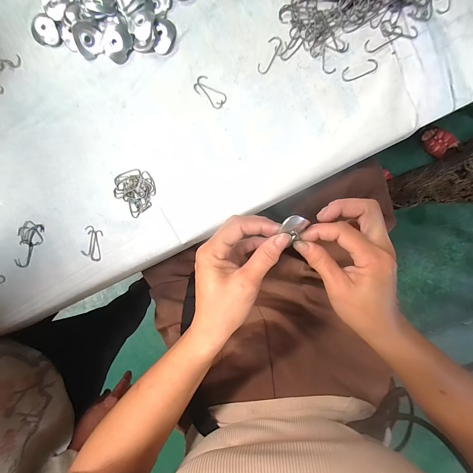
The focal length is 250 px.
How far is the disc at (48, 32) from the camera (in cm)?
30.9
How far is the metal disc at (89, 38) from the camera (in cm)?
30.5
